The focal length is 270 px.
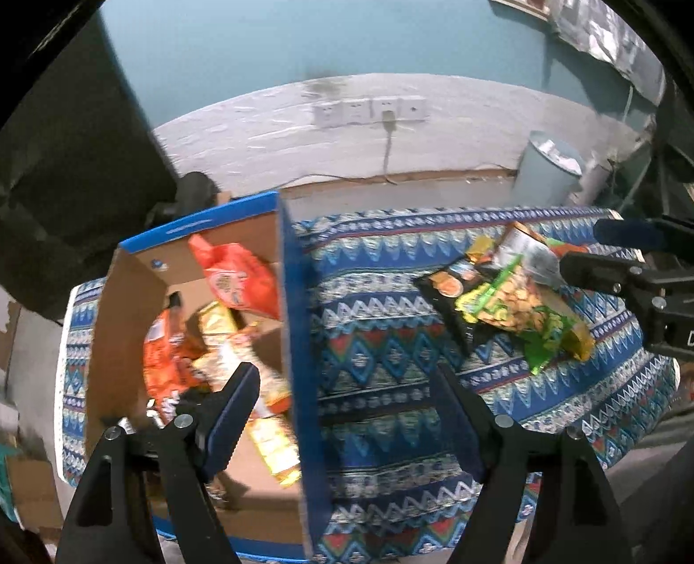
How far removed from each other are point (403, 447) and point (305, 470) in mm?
113

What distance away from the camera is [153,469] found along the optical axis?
0.174 ft

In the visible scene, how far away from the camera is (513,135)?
2.488ft

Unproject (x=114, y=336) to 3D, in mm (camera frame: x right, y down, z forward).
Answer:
(-265, 58, 220)

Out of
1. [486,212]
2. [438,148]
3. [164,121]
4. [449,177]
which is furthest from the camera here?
[449,177]

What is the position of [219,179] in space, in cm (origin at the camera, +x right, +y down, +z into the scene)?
(-44.2, -36.2, 82.7)

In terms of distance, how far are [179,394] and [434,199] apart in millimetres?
920

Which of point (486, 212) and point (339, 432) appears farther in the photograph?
point (486, 212)

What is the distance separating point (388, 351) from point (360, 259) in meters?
0.112

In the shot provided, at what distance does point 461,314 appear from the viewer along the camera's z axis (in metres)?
0.257

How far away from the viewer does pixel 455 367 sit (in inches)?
10.29

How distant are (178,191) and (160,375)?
74.0 centimetres

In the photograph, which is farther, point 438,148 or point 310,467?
point 438,148

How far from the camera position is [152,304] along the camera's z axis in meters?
0.302

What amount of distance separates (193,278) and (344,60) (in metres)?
0.656

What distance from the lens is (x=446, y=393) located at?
90 millimetres

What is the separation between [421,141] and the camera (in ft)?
2.630

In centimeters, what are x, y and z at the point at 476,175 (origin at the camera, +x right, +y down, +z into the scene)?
(50.9, -42.4, 92.5)

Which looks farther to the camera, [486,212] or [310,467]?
[486,212]

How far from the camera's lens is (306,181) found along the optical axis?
0.907 m

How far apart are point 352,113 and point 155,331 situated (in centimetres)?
75.6

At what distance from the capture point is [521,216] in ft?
1.120

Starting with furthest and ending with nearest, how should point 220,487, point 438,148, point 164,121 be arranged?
point 438,148 > point 164,121 > point 220,487
